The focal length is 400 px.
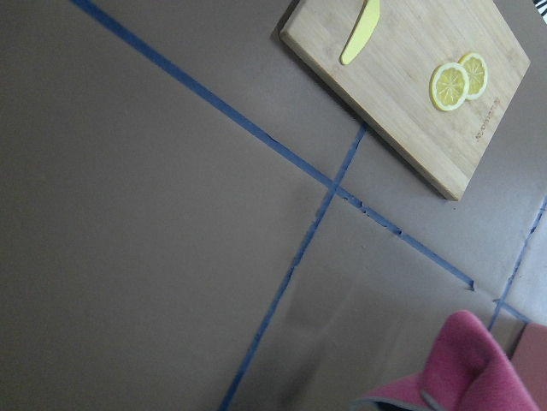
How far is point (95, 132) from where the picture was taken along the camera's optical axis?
1.111 feet

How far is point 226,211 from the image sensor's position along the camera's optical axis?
0.403 m

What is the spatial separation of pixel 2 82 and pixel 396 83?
0.386 m

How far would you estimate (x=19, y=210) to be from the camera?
323mm

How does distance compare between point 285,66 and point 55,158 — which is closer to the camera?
point 55,158

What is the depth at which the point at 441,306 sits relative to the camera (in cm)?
57.6

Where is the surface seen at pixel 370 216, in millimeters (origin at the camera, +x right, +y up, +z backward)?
(119, -10, -491)

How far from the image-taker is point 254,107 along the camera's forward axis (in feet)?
1.318

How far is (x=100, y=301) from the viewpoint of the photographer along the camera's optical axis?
14.17 inches

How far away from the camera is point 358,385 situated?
0.523m

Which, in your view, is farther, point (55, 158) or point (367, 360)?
point (367, 360)

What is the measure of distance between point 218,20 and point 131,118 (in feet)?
0.406

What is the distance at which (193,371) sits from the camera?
41.1 cm

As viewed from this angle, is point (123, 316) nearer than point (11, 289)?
No

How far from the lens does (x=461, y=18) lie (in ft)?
1.600

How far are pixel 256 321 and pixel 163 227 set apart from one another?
15.0 centimetres

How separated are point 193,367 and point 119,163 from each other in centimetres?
21.9

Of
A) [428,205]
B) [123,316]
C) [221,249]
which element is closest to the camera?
[123,316]

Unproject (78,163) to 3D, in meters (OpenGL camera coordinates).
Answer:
(-0.166, 0.038, -0.336)

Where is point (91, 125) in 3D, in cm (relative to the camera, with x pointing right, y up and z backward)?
(-15.4, 7.0, -33.7)

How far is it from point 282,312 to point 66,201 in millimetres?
251

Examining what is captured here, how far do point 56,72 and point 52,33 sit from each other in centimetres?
3.0

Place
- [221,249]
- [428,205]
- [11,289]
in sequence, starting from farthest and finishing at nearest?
[428,205] → [221,249] → [11,289]
